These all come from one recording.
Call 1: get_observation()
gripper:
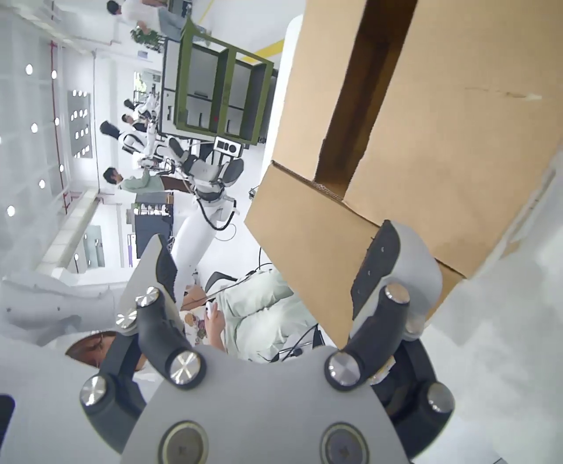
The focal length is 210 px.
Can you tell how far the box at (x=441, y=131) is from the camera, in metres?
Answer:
0.144 metres
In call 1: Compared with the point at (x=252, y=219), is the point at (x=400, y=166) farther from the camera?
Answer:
no
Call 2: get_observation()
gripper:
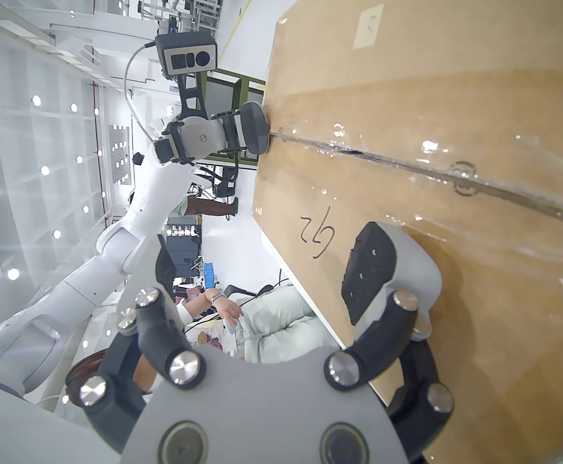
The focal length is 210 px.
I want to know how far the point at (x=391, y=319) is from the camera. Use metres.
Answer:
0.067 metres
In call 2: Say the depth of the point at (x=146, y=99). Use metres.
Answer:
5.418 metres
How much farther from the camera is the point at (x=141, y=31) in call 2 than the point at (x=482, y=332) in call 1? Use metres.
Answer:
4.111 metres
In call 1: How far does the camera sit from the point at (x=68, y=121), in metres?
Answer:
5.011 metres
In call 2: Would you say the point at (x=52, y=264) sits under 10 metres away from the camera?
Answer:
yes
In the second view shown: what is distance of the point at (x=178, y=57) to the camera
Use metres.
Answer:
0.228 metres
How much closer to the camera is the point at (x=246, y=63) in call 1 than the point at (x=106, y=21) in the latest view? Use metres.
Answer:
2.414 metres
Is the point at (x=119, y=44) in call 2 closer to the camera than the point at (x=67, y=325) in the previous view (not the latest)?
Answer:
no
